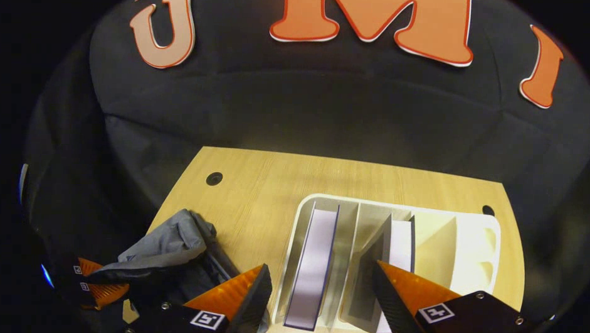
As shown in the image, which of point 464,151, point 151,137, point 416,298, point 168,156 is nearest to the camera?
point 416,298

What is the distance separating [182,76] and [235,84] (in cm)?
16.4

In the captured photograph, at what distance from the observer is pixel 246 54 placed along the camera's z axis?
0.35 metres

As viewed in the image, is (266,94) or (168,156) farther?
(168,156)

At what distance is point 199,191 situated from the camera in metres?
0.56

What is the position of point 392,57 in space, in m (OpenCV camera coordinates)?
(0.166, -0.229, 0.282)

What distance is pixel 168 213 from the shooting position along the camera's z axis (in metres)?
0.51

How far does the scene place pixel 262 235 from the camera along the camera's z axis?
432mm

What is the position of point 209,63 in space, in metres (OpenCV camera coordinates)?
(-0.202, -0.274, 0.379)

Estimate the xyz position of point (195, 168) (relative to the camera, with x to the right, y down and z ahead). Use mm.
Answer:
(-352, -1, 650)

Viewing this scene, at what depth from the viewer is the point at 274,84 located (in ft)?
1.35

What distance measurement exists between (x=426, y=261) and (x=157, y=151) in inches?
41.24

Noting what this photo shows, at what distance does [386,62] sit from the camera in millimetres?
296

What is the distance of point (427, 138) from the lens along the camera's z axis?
0.42 meters

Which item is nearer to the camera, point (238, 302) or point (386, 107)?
point (238, 302)

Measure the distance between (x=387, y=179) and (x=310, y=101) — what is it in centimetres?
31.7

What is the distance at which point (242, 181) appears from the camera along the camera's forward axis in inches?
22.55

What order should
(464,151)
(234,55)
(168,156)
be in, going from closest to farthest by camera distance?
(234,55)
(464,151)
(168,156)

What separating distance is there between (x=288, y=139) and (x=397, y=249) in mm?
463

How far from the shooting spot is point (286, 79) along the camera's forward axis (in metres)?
0.39

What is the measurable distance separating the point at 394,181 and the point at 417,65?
35.8cm

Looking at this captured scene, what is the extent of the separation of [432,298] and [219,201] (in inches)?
21.34

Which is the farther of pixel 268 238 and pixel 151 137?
pixel 151 137
